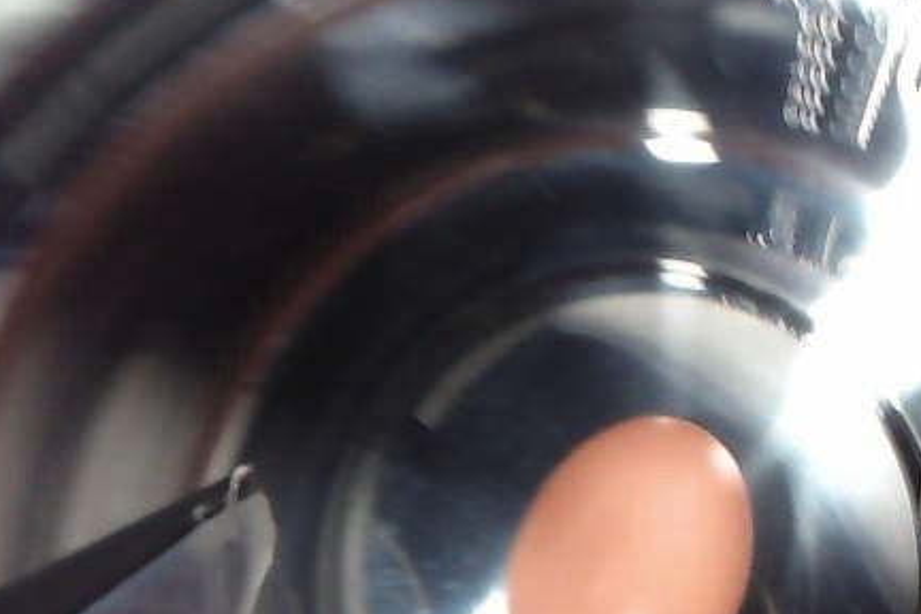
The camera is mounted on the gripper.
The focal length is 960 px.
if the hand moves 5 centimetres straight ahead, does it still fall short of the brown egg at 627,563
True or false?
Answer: false
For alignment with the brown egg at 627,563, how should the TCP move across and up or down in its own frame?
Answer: 0.4 centimetres to the right; 2.9 centimetres down
